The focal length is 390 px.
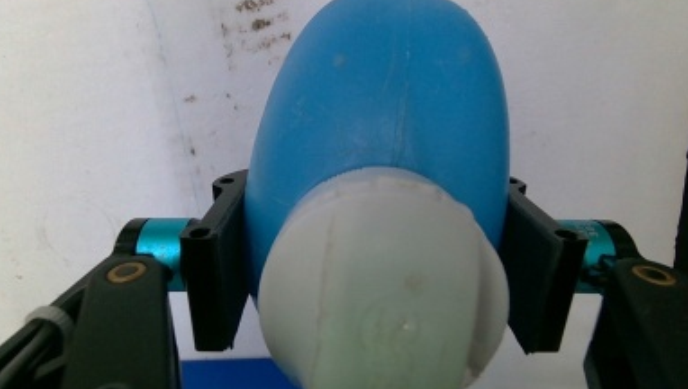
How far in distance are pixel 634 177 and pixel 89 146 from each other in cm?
33.8

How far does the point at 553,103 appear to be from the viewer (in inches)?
9.01

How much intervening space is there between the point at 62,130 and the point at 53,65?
0.04 meters

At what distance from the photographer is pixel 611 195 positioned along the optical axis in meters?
0.24

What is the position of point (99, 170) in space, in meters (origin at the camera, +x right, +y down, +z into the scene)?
(-0.157, -0.016, 0.245)

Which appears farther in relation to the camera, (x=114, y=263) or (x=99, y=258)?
(x=99, y=258)

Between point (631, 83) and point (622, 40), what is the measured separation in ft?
0.08

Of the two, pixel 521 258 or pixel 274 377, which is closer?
pixel 521 258

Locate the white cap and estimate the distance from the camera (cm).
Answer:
[380, 316], 5.4 cm

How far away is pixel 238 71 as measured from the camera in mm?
227

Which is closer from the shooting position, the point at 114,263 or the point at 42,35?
the point at 114,263

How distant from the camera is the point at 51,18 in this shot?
22.0 cm

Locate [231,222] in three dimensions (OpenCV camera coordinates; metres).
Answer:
(-0.025, 0.006, 0.085)

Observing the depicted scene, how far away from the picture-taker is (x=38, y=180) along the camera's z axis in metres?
0.25

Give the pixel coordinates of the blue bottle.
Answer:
(380, 89)

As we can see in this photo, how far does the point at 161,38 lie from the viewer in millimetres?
222

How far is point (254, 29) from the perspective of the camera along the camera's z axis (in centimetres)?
22.0

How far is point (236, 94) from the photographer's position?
0.23m
